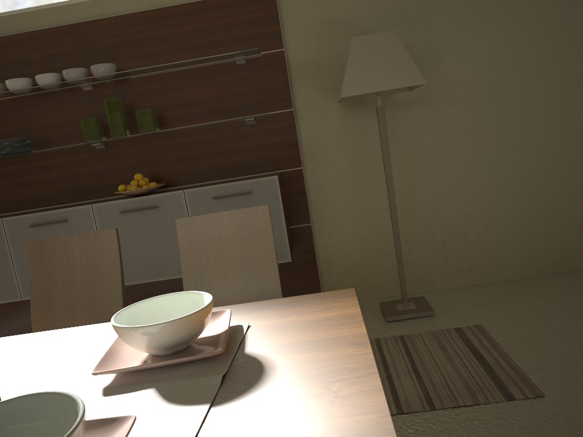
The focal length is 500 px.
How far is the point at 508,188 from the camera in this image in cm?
354

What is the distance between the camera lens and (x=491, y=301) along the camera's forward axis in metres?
3.33

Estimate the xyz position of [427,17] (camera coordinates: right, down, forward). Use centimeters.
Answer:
(91, -135, 339)

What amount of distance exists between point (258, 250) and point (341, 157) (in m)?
1.84

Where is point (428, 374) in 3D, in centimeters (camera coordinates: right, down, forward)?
(68, 77, 250)

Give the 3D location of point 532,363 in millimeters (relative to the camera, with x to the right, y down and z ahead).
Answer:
(1166, 703, 2441)

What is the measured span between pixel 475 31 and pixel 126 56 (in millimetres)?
2374

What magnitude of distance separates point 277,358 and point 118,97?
2.95 m

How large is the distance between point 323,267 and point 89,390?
2.73 meters

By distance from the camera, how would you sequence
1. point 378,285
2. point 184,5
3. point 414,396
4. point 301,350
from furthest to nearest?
point 378,285 → point 184,5 → point 414,396 → point 301,350

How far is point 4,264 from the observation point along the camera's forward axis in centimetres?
337

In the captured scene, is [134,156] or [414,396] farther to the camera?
[134,156]

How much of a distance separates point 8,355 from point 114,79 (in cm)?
252

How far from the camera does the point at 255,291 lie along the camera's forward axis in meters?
1.83

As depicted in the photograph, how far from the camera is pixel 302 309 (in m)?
1.34

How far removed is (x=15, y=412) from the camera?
80cm

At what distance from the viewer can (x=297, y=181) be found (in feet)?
11.7

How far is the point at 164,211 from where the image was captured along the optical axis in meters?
3.28

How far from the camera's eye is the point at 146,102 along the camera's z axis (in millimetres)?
3511

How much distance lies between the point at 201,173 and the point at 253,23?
3.54 ft

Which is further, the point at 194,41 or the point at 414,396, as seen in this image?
the point at 194,41

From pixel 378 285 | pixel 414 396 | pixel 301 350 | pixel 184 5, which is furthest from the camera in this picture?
pixel 378 285
